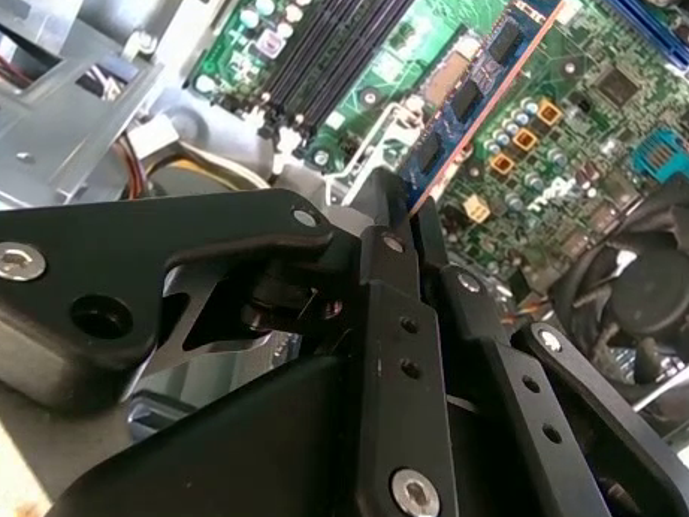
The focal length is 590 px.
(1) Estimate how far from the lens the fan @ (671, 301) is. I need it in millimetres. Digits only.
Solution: 253
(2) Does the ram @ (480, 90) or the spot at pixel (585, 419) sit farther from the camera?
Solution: ram @ (480, 90)
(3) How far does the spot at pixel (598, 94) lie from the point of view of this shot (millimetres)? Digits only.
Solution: 307
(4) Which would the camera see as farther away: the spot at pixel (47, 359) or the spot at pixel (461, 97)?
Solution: spot at pixel (461, 97)
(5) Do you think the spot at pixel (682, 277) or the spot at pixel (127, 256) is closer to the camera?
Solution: spot at pixel (127, 256)
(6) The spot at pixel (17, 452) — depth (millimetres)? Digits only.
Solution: 63
